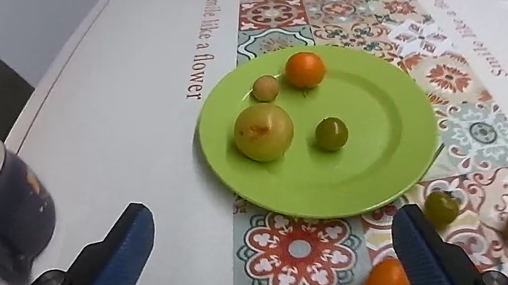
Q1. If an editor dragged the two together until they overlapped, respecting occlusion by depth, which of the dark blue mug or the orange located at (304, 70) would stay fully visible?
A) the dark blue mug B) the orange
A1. A)

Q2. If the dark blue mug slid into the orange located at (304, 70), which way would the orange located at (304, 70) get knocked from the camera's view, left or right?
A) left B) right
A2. B)

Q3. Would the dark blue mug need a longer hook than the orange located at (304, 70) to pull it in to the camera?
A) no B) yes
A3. A)

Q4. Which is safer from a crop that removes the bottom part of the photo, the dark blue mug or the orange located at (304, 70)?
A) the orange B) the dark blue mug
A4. A)

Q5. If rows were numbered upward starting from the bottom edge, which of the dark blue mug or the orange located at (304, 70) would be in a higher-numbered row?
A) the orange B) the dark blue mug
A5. A)

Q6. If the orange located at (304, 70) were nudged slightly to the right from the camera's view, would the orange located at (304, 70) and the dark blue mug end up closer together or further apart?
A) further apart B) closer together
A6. A)

